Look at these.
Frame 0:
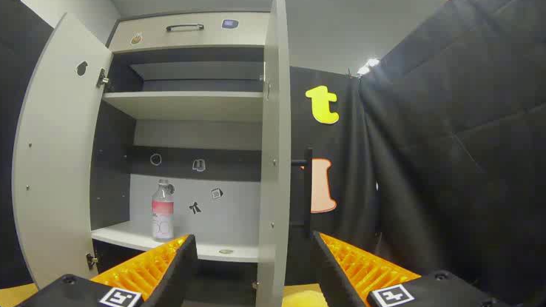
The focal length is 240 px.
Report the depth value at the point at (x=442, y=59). 707mm, roughly.
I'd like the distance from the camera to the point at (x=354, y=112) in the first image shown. The depth is 1308mm.
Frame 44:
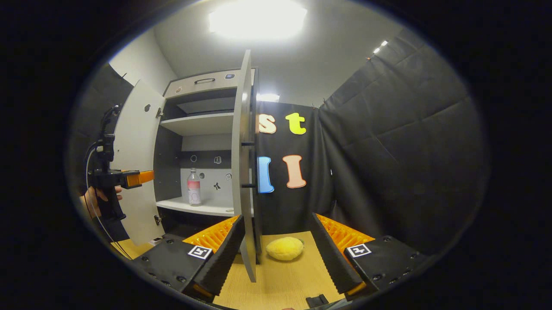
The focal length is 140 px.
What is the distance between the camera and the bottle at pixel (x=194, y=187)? 528mm, roughly.
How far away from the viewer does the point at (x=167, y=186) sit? Somewhere near 574mm.
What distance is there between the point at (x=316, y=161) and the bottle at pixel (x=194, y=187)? 952mm
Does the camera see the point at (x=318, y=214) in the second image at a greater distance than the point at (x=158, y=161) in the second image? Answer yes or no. yes
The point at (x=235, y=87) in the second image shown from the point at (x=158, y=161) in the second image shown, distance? They're about 571mm apart.
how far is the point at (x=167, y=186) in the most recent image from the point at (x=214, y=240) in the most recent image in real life Roughly 742mm.
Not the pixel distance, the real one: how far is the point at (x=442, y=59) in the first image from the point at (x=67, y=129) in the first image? Roughly 1272mm.
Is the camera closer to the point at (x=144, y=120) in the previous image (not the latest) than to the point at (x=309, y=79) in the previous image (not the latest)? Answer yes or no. yes
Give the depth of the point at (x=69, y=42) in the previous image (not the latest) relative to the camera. That's 328mm.
